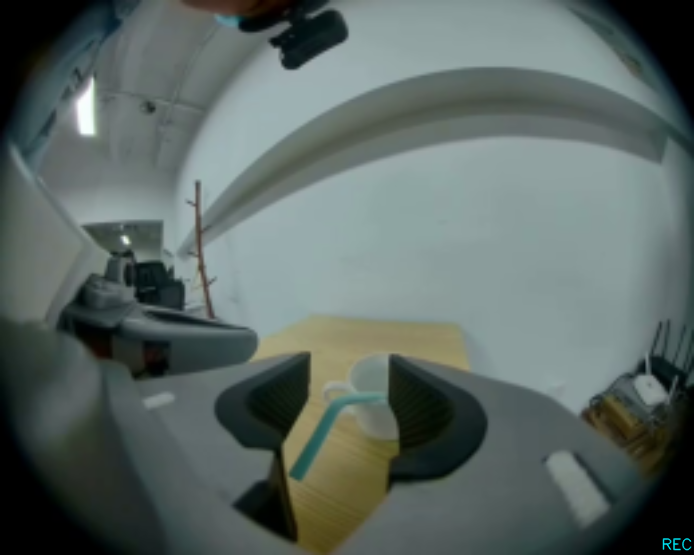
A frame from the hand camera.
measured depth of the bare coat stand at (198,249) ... 0.89 m
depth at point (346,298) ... 0.62 m
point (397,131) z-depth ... 0.44 m
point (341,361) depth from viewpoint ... 0.36 m
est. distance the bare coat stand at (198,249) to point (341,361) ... 1.20 m
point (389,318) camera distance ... 0.55 m
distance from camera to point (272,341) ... 0.48 m
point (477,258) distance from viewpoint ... 0.40 m
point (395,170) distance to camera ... 0.47 m
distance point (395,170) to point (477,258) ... 0.37 m
